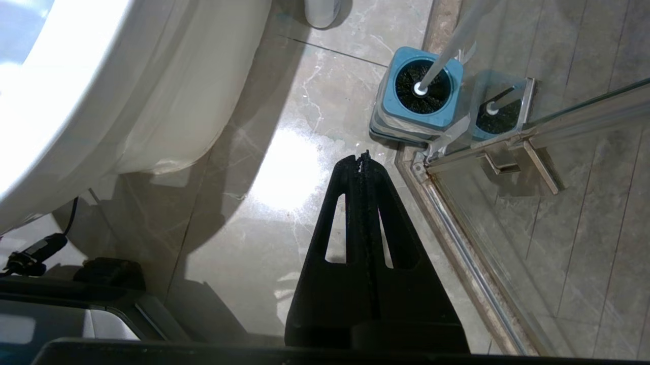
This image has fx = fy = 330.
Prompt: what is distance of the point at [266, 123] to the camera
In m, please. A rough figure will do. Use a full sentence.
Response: The distance between the lens and the point at [266, 123] is 0.62 m.

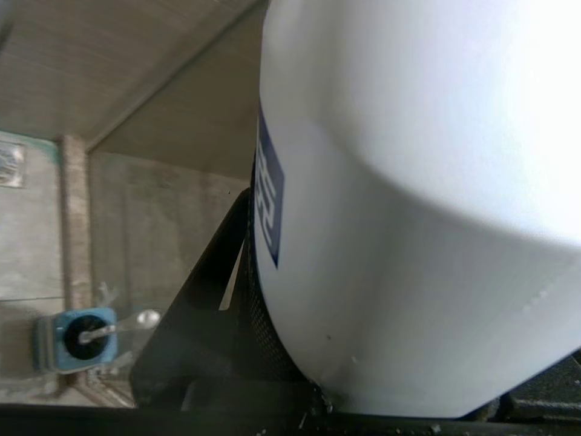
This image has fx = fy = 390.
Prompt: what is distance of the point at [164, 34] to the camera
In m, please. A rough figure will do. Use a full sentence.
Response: The distance between the lens and the point at [164, 34] is 0.59 m.

